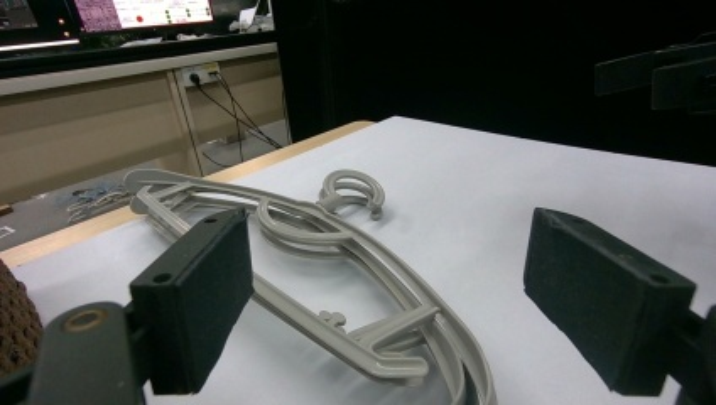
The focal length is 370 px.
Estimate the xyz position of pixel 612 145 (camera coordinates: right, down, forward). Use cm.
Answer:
(56.8, -12.7, 81.3)

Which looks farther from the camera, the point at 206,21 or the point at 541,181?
the point at 206,21

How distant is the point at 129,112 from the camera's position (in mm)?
1495

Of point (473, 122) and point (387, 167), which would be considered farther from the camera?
point (473, 122)

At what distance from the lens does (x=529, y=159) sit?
0.505 m

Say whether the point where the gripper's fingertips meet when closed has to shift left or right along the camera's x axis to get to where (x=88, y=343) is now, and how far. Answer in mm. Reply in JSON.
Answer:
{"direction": "left", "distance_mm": 52}

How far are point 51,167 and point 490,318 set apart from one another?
170.3 cm

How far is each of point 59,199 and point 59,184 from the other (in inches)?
27.45

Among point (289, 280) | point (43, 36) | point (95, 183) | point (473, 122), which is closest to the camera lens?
point (289, 280)

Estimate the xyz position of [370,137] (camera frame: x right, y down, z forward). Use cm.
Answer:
(2.2, -11.3, 63.6)

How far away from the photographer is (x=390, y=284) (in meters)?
0.288

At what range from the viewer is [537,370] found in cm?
23.2

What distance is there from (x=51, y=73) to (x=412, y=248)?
1.514 metres

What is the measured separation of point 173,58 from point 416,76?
1.020 m

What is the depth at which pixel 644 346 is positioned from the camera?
67 millimetres

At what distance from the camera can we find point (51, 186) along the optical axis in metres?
1.412

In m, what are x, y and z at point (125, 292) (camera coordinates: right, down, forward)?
(-0.201, 0.078, 0.316)

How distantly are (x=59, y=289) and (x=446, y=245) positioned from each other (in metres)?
0.353

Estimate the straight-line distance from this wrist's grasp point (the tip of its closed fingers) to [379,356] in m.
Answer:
0.127

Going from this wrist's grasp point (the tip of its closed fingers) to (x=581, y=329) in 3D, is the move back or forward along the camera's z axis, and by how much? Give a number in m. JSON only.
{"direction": "back", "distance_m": 0.033}

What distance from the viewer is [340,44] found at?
1.412 m

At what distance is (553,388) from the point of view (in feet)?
0.724

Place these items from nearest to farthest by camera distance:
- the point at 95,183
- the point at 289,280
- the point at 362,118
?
the point at 289,280, the point at 362,118, the point at 95,183

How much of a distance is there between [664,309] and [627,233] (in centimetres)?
34.2

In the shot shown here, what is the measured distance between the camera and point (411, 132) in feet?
2.121

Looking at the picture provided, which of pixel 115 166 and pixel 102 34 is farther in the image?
pixel 102 34

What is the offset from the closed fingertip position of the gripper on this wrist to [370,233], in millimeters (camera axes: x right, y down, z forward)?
(3, 24, 265)
